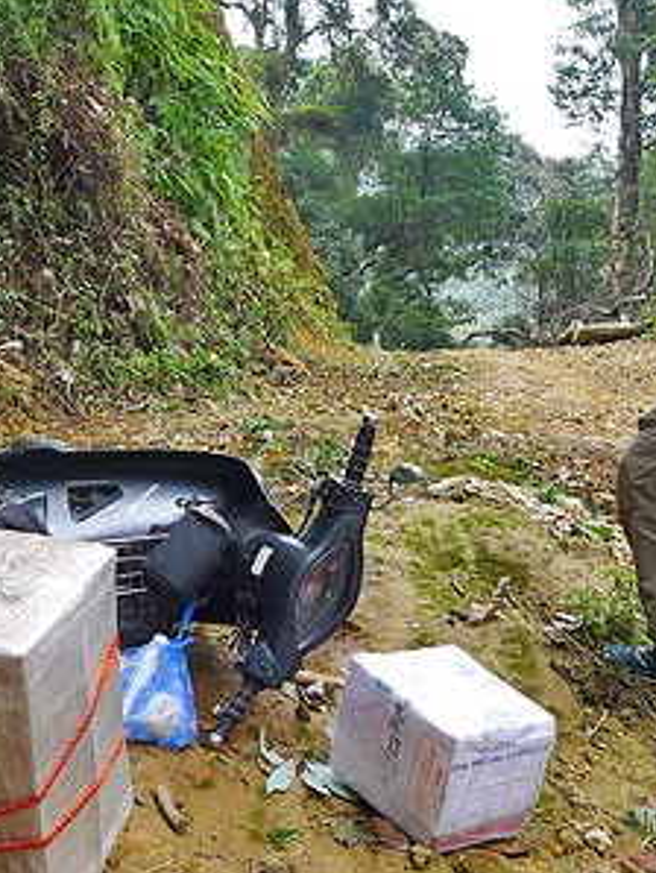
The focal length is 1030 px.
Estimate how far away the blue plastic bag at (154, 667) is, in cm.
265.6
